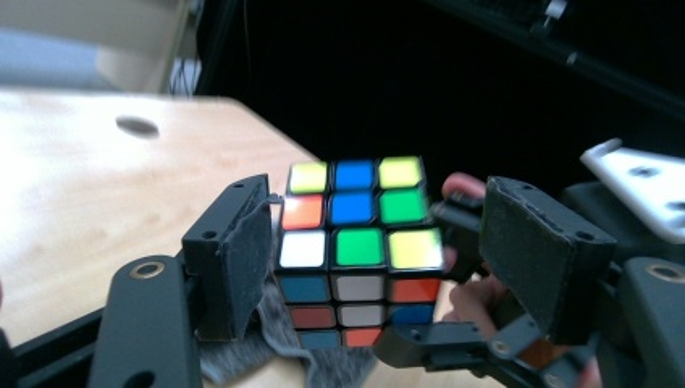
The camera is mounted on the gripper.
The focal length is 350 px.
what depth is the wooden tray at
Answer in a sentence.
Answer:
I can't tell, because I don't see any wooden tray.
So how far away from us is the cube in this picture? Tell me briefly.
Answer:
Close to 0.137 m.
Looking at this photo, is pixel (x=128, y=115) or pixel (x=246, y=204) farther from where the picture was taken? Answer in a sentence.
Answer:
Pixel (x=128, y=115) lies farther out.
